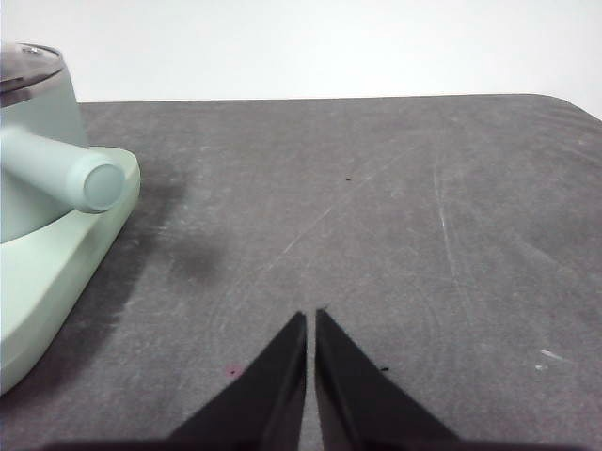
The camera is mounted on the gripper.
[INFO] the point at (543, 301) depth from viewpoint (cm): 30.0
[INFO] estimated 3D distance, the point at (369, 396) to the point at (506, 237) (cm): 32.9
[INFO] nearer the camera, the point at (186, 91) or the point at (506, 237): point at (506, 237)
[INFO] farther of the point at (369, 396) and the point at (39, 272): point at (39, 272)
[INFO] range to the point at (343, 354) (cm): 9.4
